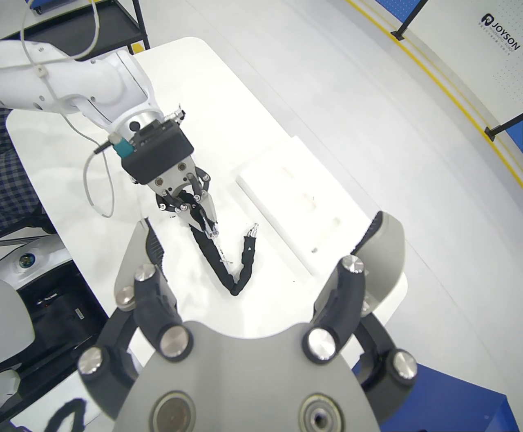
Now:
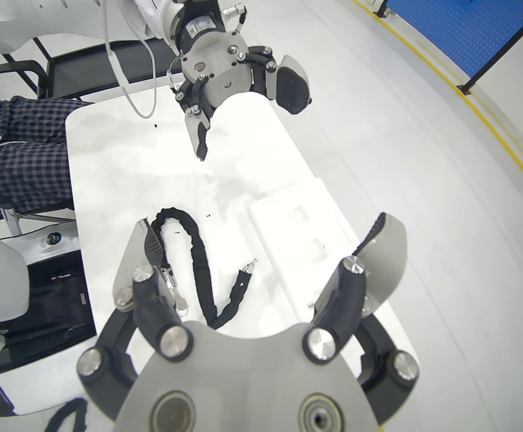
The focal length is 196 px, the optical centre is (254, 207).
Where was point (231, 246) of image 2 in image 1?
[229, 217]
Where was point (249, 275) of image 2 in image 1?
[254, 238]
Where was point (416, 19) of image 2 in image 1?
out of view
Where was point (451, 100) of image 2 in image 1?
[388, 47]
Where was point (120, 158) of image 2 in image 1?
[83, 153]
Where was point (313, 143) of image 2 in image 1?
[270, 108]
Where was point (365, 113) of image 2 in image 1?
[314, 70]
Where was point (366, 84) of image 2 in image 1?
[309, 40]
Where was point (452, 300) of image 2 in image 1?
[414, 226]
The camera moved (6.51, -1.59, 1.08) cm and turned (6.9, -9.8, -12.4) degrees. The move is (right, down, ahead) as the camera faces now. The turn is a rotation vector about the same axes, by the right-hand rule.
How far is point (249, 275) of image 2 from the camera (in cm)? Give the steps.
Same point in image 1: (254, 238)
Lens distortion: small
Corrected for the turn = (254, 238) rotated by (-6.9, 9.8, 12.4) degrees = (278, 266)
Parallax in x = 278 - 249 = 29 px
Pixels from centre = 278 - 254 = 24 px
Depth = (focal length * move right - pixels from centre * move ahead) / parallax = (196 * 6.51 - 24 * 1.08) / 29 = (1275.96 - 25.92) / 29 = 1250.04 / 29 = 43.1 cm
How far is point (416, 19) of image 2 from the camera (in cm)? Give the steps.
Same point in image 1: out of view, so can't triangulate
Estimated depth: about 207.7 cm
